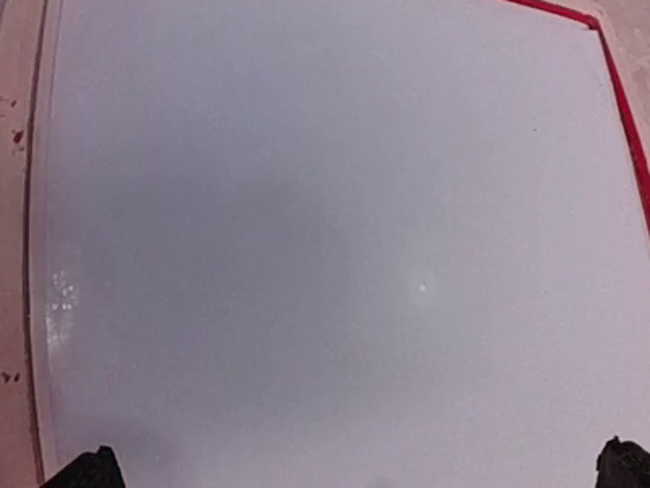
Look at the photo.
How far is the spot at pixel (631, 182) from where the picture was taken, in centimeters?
Around 30.0 cm

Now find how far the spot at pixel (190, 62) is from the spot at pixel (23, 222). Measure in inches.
Around 3.7 in

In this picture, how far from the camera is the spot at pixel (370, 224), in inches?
Around 8.9 in

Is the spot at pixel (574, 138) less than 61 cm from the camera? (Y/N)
Y

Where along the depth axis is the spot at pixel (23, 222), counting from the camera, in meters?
Around 0.162 m

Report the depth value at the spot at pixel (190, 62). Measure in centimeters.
Around 21.6 cm

